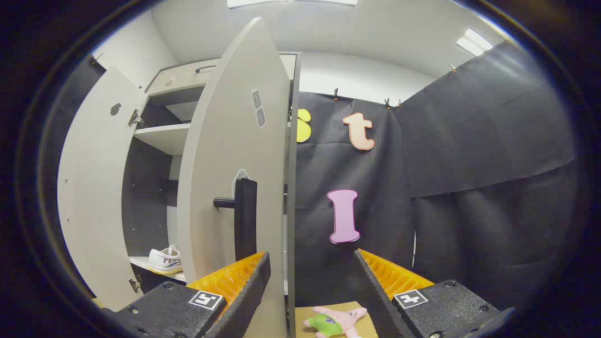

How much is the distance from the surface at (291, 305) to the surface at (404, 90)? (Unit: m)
approximately 1.85 m
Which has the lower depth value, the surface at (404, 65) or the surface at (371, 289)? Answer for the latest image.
the surface at (371, 289)
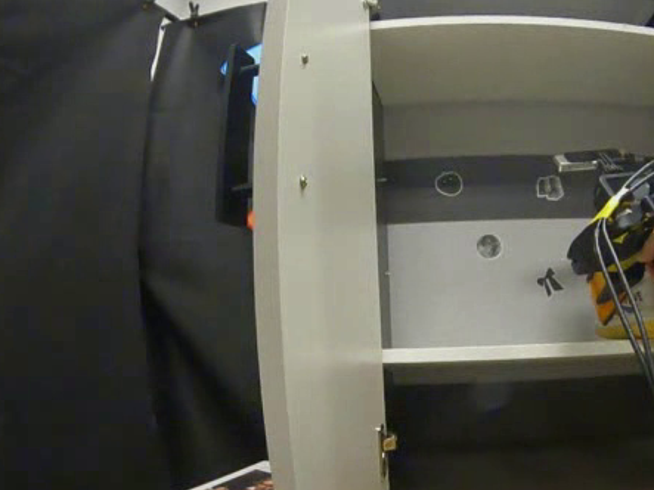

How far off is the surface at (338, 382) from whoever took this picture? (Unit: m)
approximately 0.30 m
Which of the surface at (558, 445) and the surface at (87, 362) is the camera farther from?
the surface at (87, 362)
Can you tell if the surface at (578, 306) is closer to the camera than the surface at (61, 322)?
yes
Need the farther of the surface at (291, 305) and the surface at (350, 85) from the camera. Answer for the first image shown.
the surface at (350, 85)
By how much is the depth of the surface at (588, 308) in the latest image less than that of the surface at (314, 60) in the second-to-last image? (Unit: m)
0.72 m
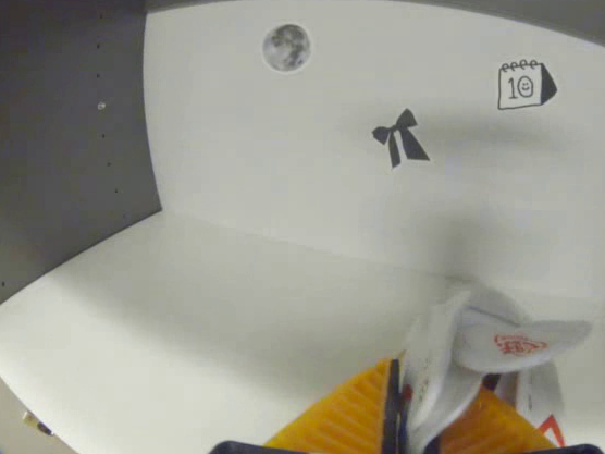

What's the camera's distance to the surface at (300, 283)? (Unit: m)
approximately 0.28 m
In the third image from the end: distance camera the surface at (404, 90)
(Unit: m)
approximately 1.32 m
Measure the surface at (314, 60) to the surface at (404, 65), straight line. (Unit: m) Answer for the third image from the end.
approximately 1.17 m
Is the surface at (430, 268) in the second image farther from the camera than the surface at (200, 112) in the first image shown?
yes
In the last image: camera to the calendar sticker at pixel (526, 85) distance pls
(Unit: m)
approximately 0.17 m
